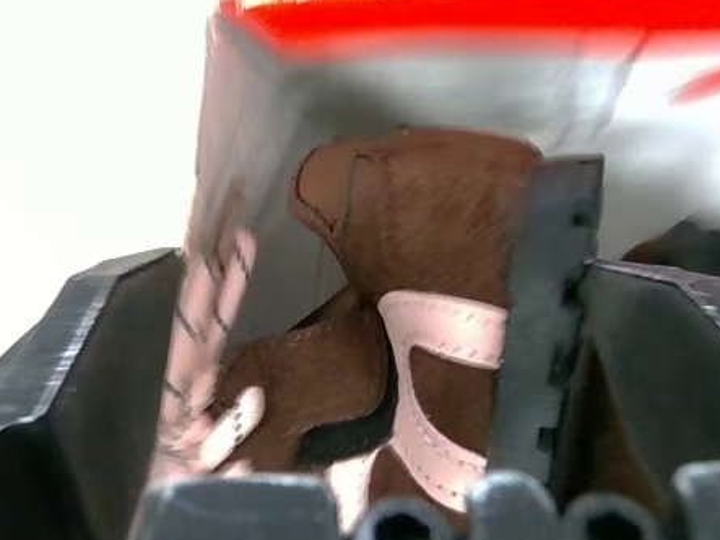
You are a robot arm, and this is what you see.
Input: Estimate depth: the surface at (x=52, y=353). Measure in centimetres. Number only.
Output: 6.5
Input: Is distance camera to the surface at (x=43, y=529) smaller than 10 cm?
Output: yes
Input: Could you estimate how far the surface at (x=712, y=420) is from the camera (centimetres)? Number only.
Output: 7.4
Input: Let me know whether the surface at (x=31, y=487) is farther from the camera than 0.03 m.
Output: yes
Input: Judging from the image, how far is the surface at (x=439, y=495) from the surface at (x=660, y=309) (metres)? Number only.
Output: 0.058
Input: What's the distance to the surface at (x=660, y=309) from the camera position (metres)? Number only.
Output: 0.083
